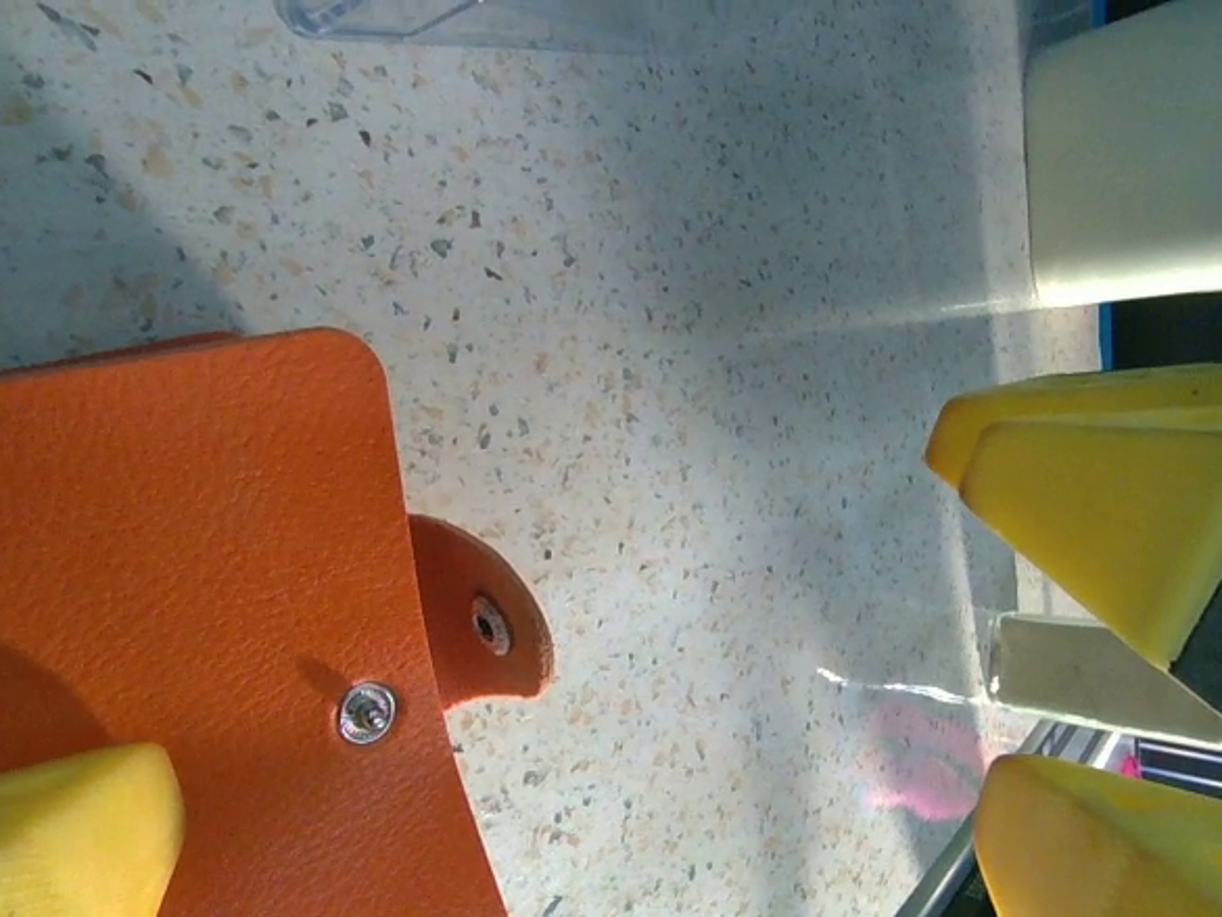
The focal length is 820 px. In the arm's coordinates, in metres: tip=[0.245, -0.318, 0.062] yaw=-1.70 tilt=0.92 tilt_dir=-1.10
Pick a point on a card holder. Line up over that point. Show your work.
Card holder: at (168, 629)
Spot straight below the gripper: (432, 749)
Error right in the picture ~ -0.033 m
Error up in the picture ~ 0.020 m
Picture right, in the arm's axes = (cos(yaw), sin(yaw)) = (cos(-1.70), sin(-1.70)) = (-0.129, -0.992)
Picture up, in the arm's axes = (-sin(yaw), cos(yaw)) = (0.992, -0.129)
Move = error right * picture right + error up * picture up = -0.033 * (-0.129, -0.992) + 0.020 * (0.992, -0.129) = (0.024, 0.030) m
New position = tip + move = (0.245, -0.318) + (0.024, 0.030) = (0.269, -0.288) m
Length of the move = sqrt(0.024**2 + 0.030**2) = 0.038 m
Lined up to begin with (within 0.02 m)? 0.038 >= 0.02, so no
